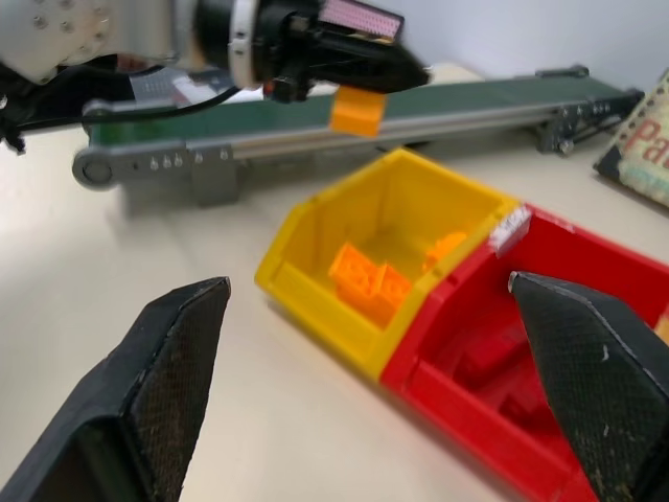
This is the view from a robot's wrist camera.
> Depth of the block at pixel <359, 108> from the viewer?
Roughly 23.6 cm
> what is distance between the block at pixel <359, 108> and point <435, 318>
Roughly 12.8 cm
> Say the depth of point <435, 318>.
Roughly 23.3 cm
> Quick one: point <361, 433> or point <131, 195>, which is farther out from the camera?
Point <131, 195>
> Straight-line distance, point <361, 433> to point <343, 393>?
Roughly 2.8 cm
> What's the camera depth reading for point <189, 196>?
Roughly 43.0 cm
